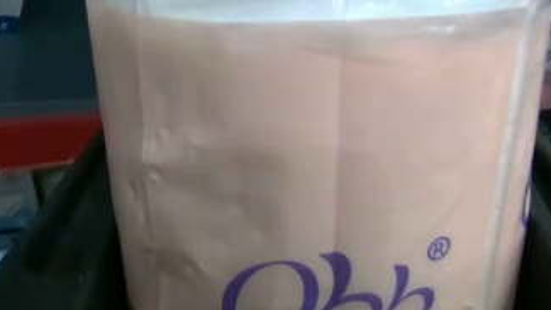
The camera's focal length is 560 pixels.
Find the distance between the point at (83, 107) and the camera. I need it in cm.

37.8 cm

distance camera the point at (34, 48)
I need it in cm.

39.0 cm

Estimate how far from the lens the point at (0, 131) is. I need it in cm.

35.2 cm

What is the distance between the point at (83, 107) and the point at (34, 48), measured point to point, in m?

0.061 m

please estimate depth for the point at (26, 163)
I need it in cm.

37.2 cm

